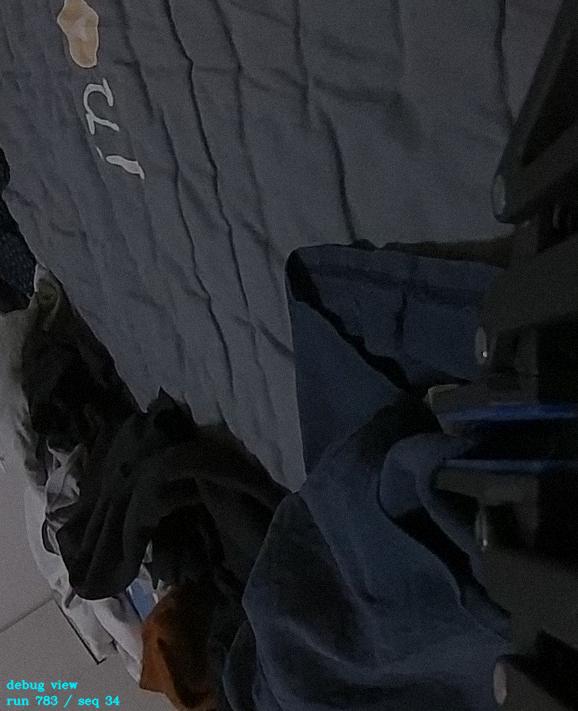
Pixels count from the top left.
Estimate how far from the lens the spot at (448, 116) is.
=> Roughly 24.3 cm.
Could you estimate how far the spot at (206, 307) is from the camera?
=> Close to 49.1 cm.
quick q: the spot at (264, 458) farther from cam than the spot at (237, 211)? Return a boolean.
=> True
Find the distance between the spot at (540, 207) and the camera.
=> The spot at (540, 207) sits about 8.2 cm away.
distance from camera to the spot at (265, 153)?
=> Maybe 35.0 cm.
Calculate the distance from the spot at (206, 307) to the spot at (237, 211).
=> That's roughly 10.8 cm.
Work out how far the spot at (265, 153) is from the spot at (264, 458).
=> ~25.9 cm
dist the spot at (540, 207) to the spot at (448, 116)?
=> 17.8 cm or so.
